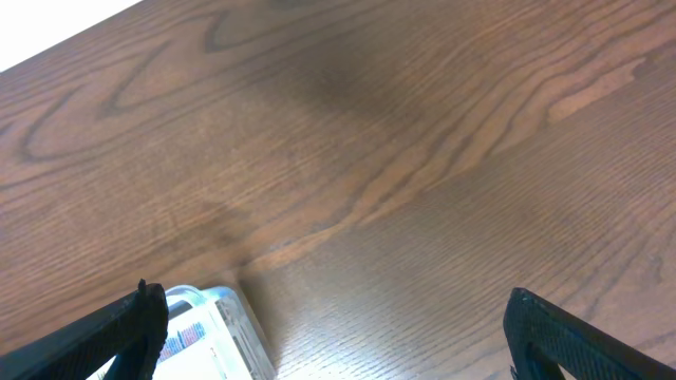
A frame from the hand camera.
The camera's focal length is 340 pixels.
> depth of the spot at (41, 330)
Answer in inches. Answer in JSON.
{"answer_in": 13.6}
> depth of the spot at (288, 309)
Answer in inches. Answer in JSON.
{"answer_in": 13.3}
> depth of the spot at (348, 155)
Answer in inches. Answer in JSON.
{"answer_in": 14.0}
> depth of the spot at (100, 247)
Answer in inches. Answer in JSON.
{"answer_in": 14.0}
